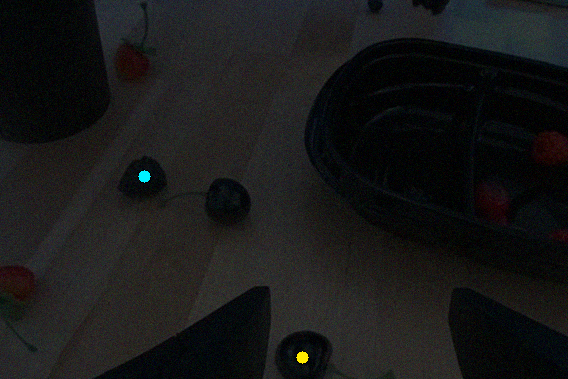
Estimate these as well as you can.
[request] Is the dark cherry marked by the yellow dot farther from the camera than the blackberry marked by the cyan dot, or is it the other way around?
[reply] the blackberry
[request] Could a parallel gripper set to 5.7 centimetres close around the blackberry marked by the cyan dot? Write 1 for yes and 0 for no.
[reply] 1
